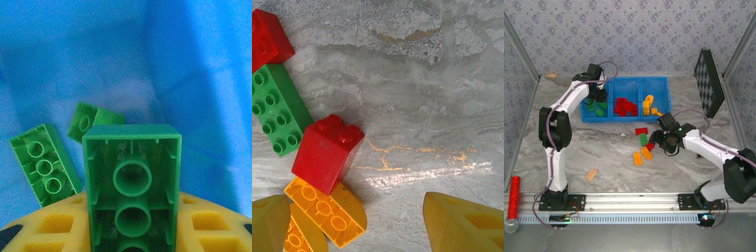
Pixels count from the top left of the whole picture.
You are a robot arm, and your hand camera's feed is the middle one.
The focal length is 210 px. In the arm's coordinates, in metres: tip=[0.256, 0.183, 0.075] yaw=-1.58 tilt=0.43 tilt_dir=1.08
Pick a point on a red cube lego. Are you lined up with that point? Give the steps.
Red cube lego: at (327, 153)
Where the gripper would land: (388, 155)
Offset right in the picture ~ -0.030 m
Offset up in the picture ~ 0.010 m
Picture right, in the arm's axes = (cos(yaw), sin(yaw)) = (cos(-1.58), sin(-1.58)) = (-0.009, -1.000)
Picture up, in the arm's axes = (-sin(yaw), cos(yaw)) = (1.000, -0.009)
Move = offset right * picture right + offset up * picture up = -0.030 * (-0.009, -1.000) + 0.010 * (1.000, -0.009) = (0.010, 0.030) m
Target = tip + move = (0.256, 0.183) + (0.010, 0.030) = (0.266, 0.213) m
Length of the move = sqrt(0.010**2 + 0.030**2) = 0.032 m
Lined up (within 0.02 m)? 0.032 >= 0.02, so no
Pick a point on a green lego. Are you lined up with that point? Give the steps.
Green lego: at (276, 111)
Where the gripper would land: (388, 155)
Offset right in the picture ~ -0.077 m
Offset up in the picture ~ 0.033 m
Picture right, in the arm's axes = (cos(yaw), sin(yaw)) = (cos(-1.58), sin(-1.58)) = (-0.009, -1.000)
Picture up, in the arm's axes = (-sin(yaw), cos(yaw)) = (1.000, -0.009)
Move = offset right * picture right + offset up * picture up = -0.077 * (-0.009, -1.000) + 0.033 * (1.000, -0.009) = (0.034, 0.077) m
Target = tip + move = (0.256, 0.183) + (0.034, 0.077) = (0.290, 0.260) m
Length of the move = sqrt(0.034**2 + 0.077**2) = 0.084 m
Lined up (within 0.02 m)? 0.084 >= 0.02, so no
